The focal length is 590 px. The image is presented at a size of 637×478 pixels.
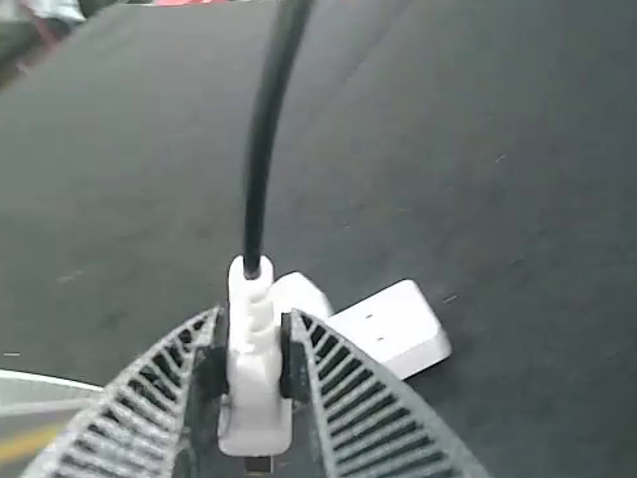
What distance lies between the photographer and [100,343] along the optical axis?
32.1cm

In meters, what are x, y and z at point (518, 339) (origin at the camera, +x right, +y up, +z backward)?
(0.077, -0.039, -0.231)

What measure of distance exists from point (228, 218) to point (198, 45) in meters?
0.292

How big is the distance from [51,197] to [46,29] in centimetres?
164.3

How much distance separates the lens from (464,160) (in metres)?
0.319

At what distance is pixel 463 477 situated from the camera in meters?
0.084

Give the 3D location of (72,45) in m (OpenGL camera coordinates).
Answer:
(-0.307, 0.241, -0.740)

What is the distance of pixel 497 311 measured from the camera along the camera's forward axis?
244mm

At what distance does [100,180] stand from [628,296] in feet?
1.220

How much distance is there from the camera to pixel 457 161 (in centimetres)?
32.0

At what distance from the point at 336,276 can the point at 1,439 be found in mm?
159

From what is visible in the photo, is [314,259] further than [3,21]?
No

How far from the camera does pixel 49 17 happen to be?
1842 mm

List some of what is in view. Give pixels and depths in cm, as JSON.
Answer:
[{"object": "white two-prong plug", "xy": [249, 384], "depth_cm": 12.2}]

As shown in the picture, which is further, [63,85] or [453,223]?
[63,85]

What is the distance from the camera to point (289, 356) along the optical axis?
0.122 meters

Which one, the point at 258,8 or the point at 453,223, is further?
the point at 258,8

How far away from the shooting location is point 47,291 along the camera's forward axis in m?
0.375
